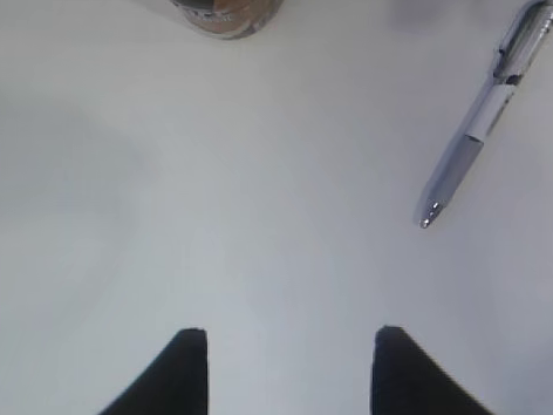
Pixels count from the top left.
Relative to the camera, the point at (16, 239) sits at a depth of 13.9 inches.
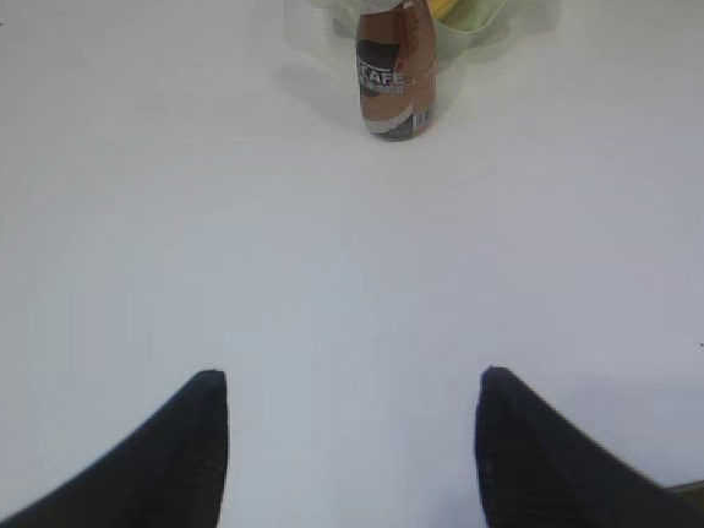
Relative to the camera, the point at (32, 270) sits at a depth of 17.3 inches.
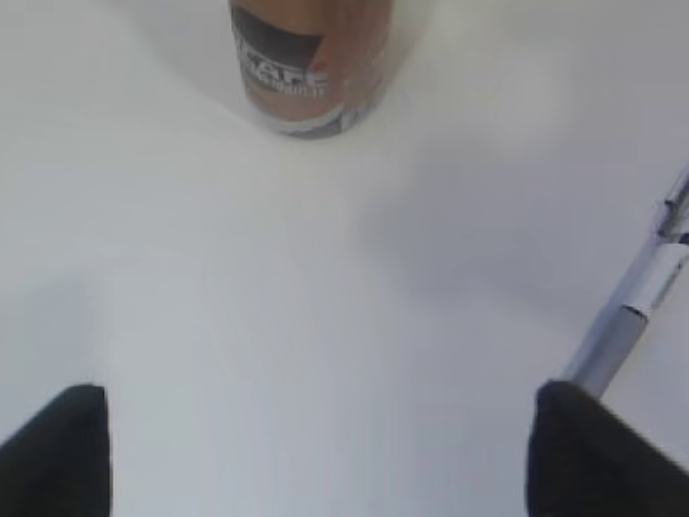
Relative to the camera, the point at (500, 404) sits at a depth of 13.0 inches.
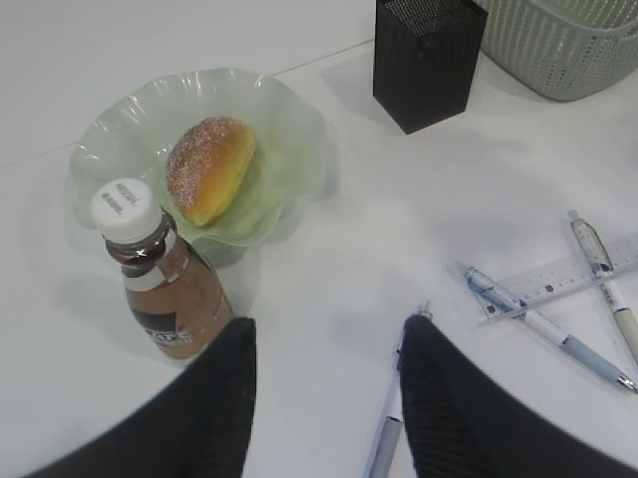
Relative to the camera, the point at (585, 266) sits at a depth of 15.5 inches.
